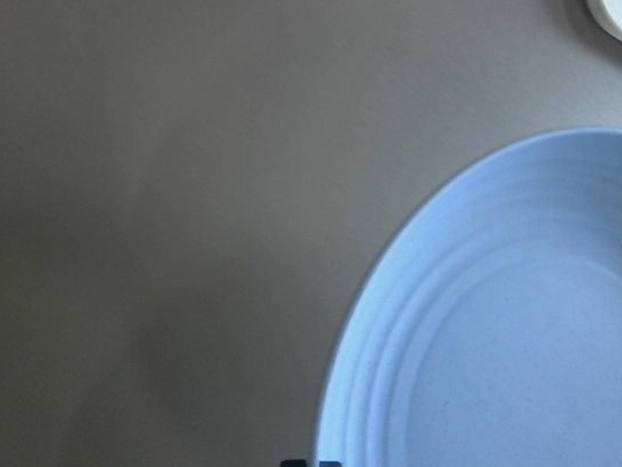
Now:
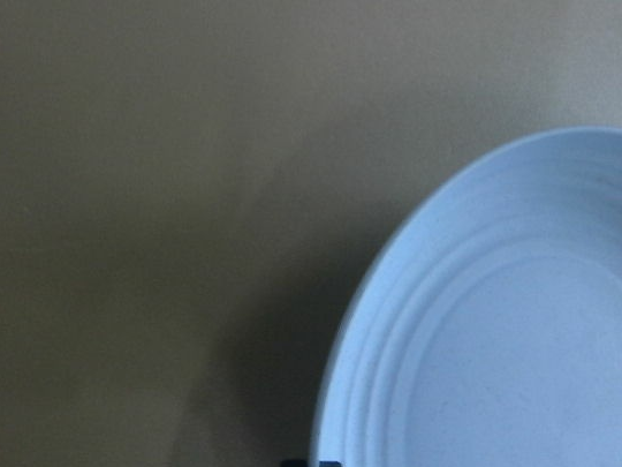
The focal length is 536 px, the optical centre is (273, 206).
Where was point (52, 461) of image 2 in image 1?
out of view
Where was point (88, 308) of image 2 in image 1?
out of view
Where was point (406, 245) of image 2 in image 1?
moved
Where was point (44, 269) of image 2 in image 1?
out of view
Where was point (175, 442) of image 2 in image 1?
out of view
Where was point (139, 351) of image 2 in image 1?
out of view
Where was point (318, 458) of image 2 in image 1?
moved
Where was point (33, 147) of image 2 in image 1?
out of view
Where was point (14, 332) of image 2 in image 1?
out of view
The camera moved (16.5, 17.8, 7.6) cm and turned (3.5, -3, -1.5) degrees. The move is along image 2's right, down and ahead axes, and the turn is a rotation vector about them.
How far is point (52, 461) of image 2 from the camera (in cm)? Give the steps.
In image 1: out of view, so can't triangulate
Depth by eye ≈ 17.1 cm
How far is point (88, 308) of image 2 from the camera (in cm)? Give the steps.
In image 1: out of view, so can't triangulate
Depth by eye ≈ 17.8 cm
